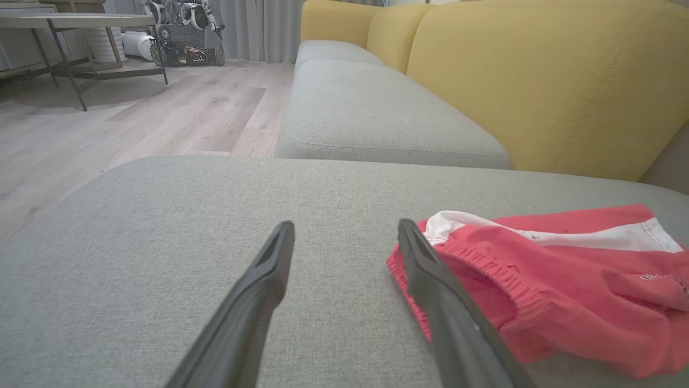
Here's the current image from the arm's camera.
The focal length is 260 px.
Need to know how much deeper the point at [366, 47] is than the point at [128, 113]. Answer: Roughly 101.8 cm.
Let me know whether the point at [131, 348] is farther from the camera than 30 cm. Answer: No.
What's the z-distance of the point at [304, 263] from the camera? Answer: Roughly 22.3 cm.
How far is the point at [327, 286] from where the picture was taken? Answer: Roughly 20.6 cm.
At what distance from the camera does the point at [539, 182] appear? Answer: Roughly 40.5 cm.
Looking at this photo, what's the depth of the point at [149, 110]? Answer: Roughly 151.2 cm.
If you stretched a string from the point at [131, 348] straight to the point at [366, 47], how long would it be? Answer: Roughly 282.4 cm.
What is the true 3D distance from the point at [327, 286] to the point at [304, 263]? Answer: Roughly 2.9 cm.
